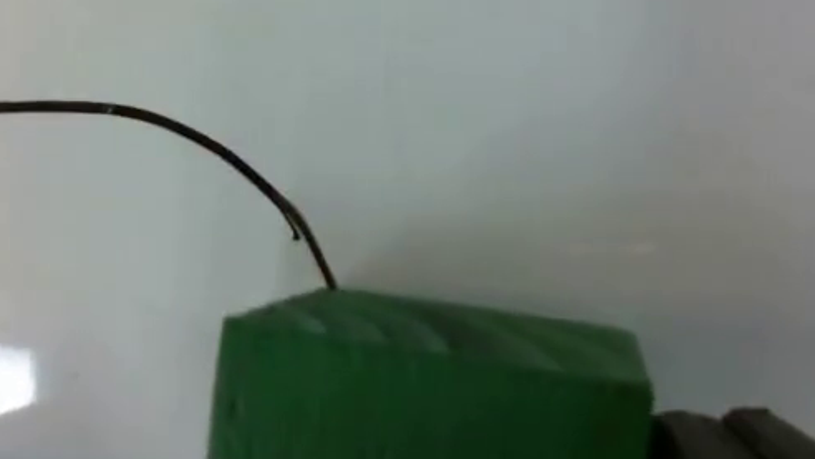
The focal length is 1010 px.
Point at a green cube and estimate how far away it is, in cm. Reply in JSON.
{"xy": [400, 439], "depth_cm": 11.1}
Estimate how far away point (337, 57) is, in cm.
16.6
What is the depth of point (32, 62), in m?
0.180
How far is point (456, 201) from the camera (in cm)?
16.1
